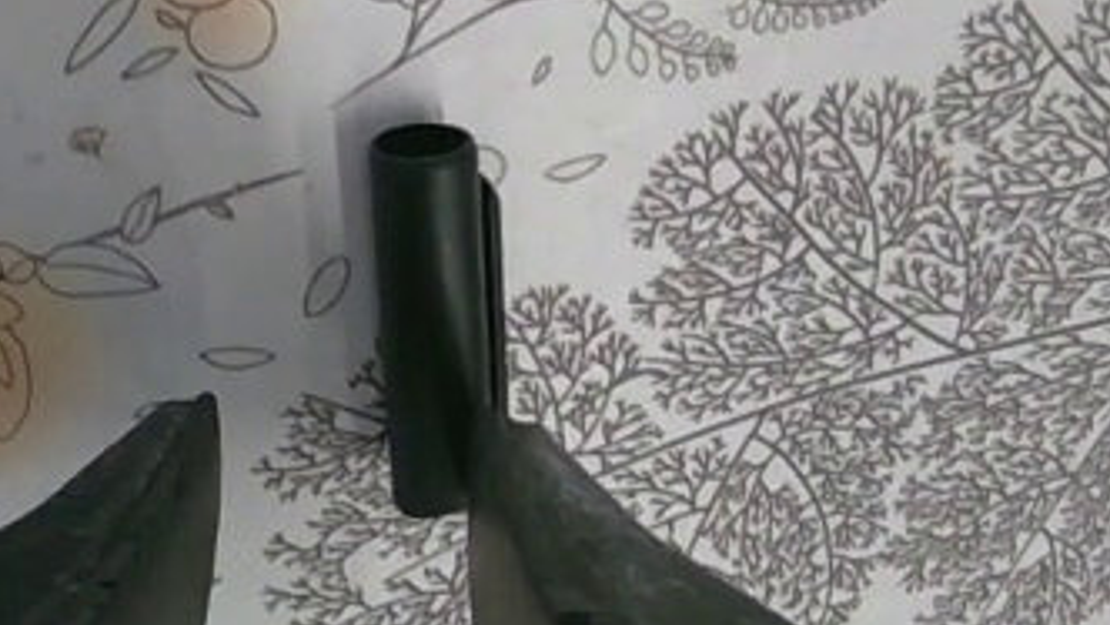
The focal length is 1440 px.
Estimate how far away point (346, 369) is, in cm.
15.7
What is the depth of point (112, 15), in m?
0.14
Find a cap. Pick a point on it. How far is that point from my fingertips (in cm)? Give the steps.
Where the fingertips would meet: at (330, 453), depth: about 14.9 cm
Cap: at (436, 292), depth: about 14.7 cm
Ahead = object depth - fingertip depth = 14.7 - 14.9 = -0.2 cm
Right of the fingertips: about 1.1 cm
Down from the fingertips: about -1.7 cm
Total distance = sqrt(ahead^2 + right^2 + down^2) = sqrt((-0.2)^2 + 1.1^2 + (-1.7)^2) = 2.0 cm
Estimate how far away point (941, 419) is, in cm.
18.0
